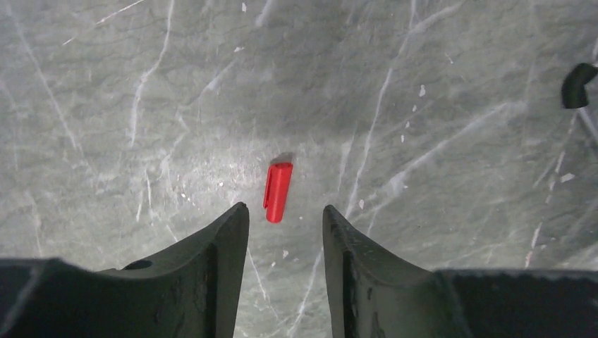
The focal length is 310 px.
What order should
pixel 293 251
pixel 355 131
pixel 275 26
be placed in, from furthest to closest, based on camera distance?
pixel 293 251, pixel 355 131, pixel 275 26

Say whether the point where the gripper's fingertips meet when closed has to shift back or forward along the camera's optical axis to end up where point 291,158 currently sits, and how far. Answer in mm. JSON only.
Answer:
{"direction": "forward", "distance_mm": 44}

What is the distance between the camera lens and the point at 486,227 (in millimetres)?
225

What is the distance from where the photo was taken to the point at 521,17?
0.539 ft

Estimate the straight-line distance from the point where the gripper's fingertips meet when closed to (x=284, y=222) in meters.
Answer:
0.07

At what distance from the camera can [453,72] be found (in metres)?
0.17

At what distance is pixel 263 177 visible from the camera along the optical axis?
0.20 m

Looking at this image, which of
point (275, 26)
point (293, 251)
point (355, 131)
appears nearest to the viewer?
point (275, 26)

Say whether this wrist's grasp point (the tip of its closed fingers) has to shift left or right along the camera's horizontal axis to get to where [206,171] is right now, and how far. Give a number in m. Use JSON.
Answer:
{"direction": "left", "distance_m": 0.052}

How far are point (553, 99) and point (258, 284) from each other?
9.31 inches

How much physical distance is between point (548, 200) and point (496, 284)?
24.2cm

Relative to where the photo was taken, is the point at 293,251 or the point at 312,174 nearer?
the point at 312,174

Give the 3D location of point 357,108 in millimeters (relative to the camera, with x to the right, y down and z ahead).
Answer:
(35, -38, 182)

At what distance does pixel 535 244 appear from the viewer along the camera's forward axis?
234 millimetres

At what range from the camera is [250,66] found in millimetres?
169

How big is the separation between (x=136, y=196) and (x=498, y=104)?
238 millimetres

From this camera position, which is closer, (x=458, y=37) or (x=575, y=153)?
(x=458, y=37)

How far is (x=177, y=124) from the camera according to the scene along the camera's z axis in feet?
0.59

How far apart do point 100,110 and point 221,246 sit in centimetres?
13.1

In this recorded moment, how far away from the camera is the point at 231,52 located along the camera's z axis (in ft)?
0.54

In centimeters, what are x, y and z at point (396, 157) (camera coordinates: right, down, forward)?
(6.4, -0.9, 19.7)

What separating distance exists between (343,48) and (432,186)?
0.11 meters

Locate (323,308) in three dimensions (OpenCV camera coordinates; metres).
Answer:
(0.021, 0.114, 0.252)

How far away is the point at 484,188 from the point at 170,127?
0.694ft

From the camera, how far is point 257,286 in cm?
23.8

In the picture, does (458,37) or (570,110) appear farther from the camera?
(570,110)

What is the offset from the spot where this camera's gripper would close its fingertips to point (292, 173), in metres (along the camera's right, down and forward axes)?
(0.002, -0.016, 0.049)
